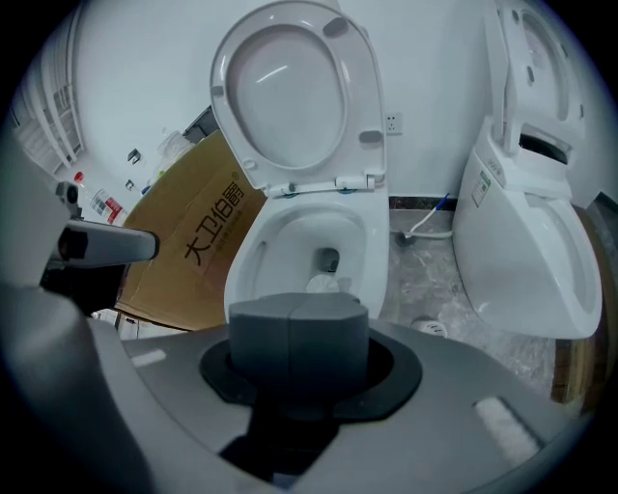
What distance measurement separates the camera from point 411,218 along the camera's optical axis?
660mm

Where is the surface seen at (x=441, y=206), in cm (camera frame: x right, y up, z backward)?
(64.0, 18.8, -56.7)

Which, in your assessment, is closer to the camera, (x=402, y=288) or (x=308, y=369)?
(x=308, y=369)

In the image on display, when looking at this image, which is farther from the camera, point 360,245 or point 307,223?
point 307,223

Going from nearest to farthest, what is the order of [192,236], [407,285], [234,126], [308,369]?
[308,369], [234,126], [192,236], [407,285]

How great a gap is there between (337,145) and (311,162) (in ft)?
0.26

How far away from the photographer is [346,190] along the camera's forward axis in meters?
0.33

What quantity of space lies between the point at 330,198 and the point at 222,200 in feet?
1.31

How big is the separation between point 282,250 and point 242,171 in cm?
39.3

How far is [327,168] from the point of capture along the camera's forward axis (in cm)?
29.9

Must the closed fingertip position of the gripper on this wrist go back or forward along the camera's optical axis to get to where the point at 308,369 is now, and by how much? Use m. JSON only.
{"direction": "back", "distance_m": 0.044}

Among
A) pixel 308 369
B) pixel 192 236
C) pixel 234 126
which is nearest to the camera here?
pixel 308 369

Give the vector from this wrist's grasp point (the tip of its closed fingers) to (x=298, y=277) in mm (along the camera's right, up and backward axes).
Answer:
(-34, -49, -346)

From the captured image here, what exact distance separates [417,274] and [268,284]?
0.58 metres

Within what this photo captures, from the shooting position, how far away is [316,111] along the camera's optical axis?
215 mm

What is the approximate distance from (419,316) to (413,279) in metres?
0.15

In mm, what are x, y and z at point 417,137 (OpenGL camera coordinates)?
(392, 400, -396)

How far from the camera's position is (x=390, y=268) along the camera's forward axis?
0.58 m

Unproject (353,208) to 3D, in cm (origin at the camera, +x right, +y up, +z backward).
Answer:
(9.3, 8.1, -31.2)

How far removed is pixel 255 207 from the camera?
626 mm

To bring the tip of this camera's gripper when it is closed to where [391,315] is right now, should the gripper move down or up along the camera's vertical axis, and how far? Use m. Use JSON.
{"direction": "down", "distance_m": 0.215}

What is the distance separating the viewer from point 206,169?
0.40 metres

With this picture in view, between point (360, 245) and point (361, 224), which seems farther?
point (360, 245)

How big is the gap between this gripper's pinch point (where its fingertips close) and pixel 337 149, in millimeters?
288

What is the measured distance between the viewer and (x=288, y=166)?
1.055 ft

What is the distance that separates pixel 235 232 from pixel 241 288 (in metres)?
0.31

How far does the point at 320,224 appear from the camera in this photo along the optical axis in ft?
1.42
